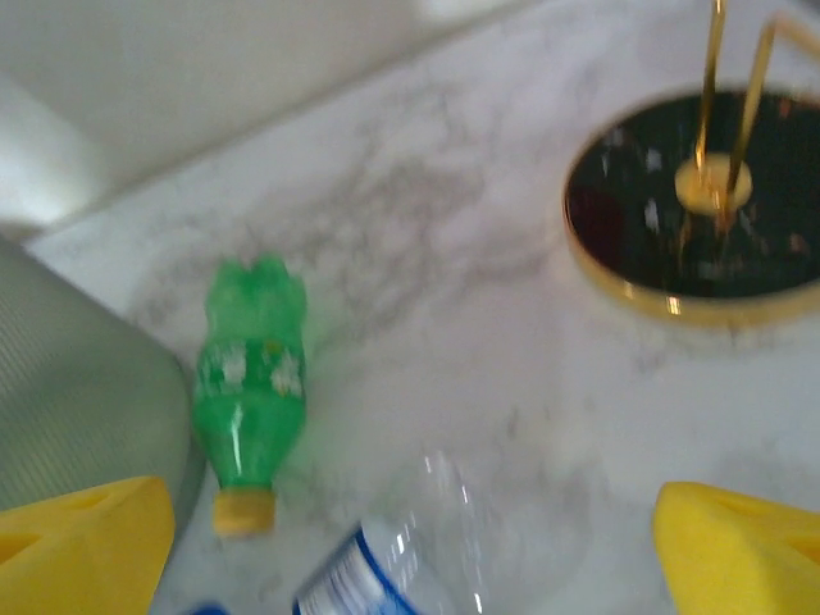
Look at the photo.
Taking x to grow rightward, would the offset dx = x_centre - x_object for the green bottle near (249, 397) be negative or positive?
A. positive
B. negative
A.
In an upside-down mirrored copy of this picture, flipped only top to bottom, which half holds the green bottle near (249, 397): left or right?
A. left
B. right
A.
